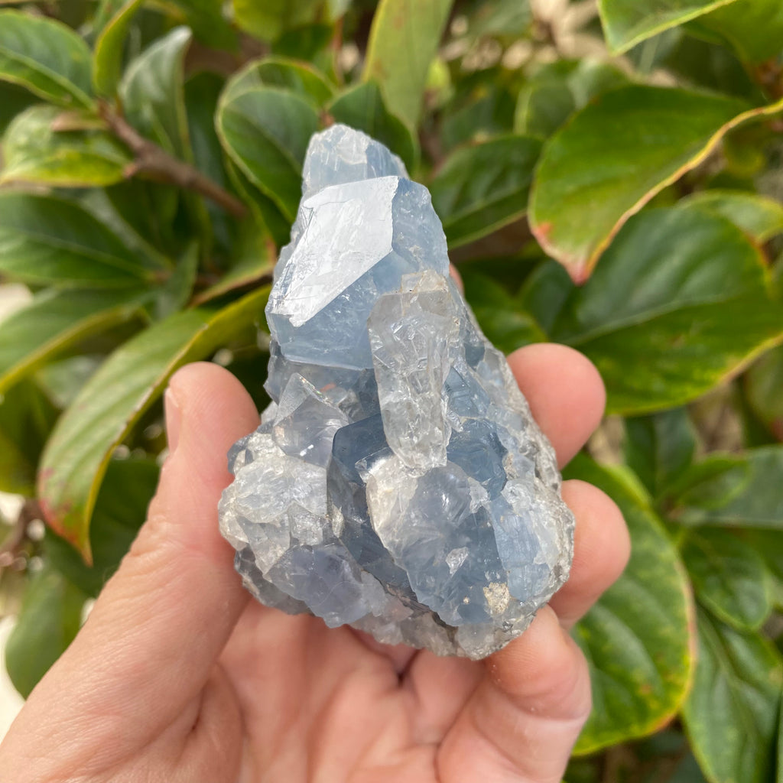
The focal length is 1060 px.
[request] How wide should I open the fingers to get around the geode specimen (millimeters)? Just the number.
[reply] 61
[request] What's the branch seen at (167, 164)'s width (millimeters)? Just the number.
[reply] 7
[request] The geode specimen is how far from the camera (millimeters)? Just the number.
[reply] 206
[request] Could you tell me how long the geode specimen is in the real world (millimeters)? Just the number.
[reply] 109
